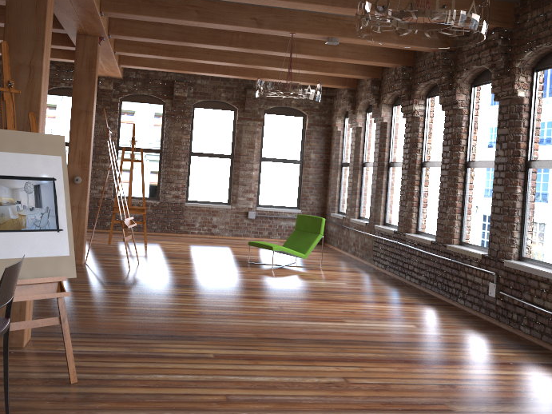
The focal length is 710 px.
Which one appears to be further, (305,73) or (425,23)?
(305,73)

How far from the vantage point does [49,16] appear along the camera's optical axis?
529 centimetres

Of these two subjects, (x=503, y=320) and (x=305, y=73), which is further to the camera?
(x=305, y=73)

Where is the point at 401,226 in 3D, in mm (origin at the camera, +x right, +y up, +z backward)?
(1860, -289, -10473)

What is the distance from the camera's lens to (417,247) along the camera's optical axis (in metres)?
9.78

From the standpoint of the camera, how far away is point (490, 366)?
18.6 feet

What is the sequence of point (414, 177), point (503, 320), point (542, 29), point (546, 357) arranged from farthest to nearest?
point (414, 177)
point (503, 320)
point (542, 29)
point (546, 357)

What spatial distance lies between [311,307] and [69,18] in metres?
4.45

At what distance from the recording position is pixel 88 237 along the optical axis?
42.8 feet

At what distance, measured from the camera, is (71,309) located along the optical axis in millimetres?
6732

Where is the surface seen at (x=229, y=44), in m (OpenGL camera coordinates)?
(-0.64, 2.26, -9.77)

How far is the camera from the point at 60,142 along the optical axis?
4725 millimetres

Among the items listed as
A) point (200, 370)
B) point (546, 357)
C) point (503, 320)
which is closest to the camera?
point (200, 370)

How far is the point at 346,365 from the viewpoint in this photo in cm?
540

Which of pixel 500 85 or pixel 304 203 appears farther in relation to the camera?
pixel 304 203

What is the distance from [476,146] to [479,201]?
0.71 meters

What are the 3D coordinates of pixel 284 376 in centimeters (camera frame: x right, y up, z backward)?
(6, -118, -501)

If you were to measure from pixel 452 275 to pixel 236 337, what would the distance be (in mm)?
3565

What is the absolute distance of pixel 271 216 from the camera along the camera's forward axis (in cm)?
1493

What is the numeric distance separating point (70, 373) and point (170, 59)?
7.62 m

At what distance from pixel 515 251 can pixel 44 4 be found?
5.13 metres

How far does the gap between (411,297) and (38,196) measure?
17.9 ft

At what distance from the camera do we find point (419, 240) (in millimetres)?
9696
